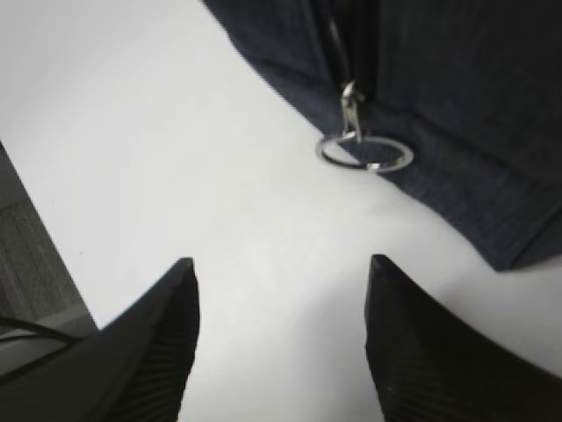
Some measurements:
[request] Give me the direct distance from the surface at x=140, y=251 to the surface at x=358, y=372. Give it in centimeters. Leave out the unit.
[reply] 12.8
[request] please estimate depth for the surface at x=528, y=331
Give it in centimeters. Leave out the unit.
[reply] 16.7
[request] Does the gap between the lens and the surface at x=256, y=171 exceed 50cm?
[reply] No.
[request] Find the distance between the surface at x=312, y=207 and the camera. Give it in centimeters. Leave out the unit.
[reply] 20.7
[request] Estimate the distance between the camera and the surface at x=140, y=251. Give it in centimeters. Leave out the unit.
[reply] 23.4
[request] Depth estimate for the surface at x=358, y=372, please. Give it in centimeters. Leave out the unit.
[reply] 18.4
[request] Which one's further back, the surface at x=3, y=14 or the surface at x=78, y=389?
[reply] surface at x=3, y=14
